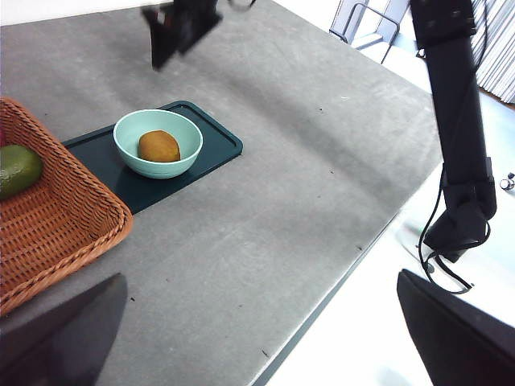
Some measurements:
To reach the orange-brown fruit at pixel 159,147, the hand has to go left.
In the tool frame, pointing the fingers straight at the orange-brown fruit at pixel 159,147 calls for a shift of 0.148 m left and 0.048 m down.
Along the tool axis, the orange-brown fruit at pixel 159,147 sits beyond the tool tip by 0.401 m.
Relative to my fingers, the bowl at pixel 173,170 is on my left.
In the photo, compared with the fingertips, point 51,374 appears lower.
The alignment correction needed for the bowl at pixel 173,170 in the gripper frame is 0.126 m left and 0.076 m down.
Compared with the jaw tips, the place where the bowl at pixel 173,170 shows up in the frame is higher.
